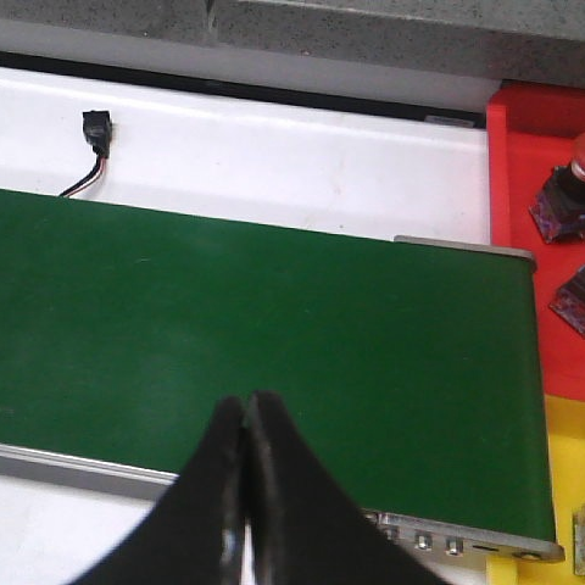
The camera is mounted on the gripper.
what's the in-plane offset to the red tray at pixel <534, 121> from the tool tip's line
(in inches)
8.4 to the right / 0.8 up
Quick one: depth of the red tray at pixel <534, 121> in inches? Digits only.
18.1
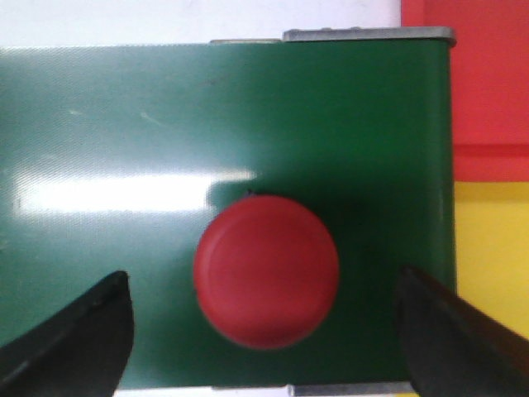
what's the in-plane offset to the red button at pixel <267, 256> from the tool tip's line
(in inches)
0.1 to the left / 0.4 up
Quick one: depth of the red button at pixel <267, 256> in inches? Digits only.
4.8
